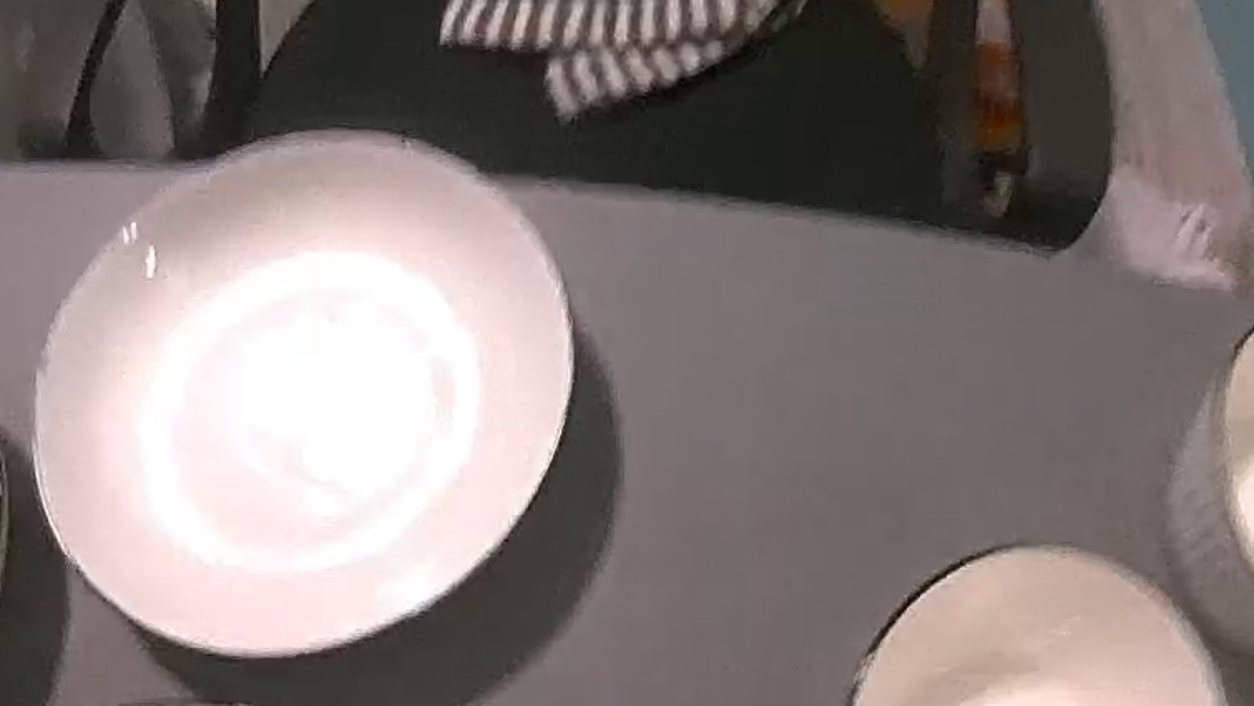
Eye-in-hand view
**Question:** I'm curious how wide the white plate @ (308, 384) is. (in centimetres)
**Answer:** Around 18.1 cm, I'd say.

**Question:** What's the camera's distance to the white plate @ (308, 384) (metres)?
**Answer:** I'd estimate 0.328 m.

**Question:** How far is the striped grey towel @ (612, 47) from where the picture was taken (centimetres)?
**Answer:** Roughly 65.5 cm from the viewpoint.

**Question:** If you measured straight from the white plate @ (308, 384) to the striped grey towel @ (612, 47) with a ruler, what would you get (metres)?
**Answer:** Straight line: 0.440 m.

